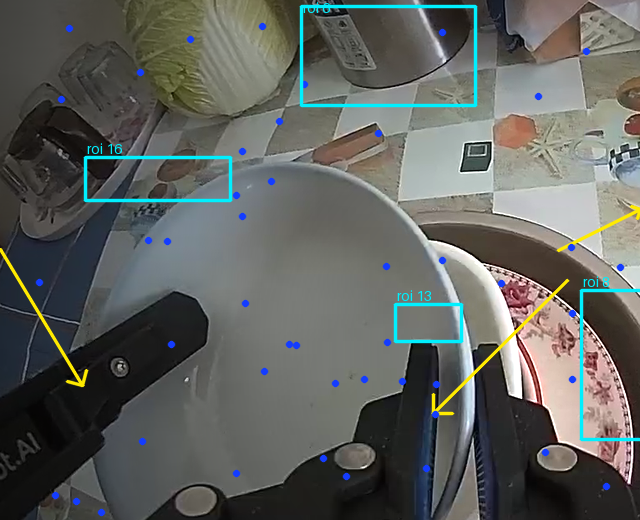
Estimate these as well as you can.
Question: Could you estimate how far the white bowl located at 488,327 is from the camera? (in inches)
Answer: I'd estimate 5.4 in.

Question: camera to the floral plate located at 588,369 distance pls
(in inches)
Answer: About 7.5 in from the camera.

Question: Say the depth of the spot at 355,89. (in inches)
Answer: Somewhere near 16.9 in.

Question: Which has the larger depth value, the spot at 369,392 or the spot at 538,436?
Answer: I think the spot at 369,392.

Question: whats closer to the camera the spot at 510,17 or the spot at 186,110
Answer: The spot at 510,17, by the look of it.

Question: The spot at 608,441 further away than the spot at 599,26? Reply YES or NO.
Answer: NO.

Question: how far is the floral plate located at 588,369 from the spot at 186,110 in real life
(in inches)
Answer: 16.3 in or so.

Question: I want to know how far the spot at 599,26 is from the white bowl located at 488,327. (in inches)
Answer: It comes to 11.2 in.

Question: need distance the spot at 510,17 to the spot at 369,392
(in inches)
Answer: Best guess: 11.1 in.

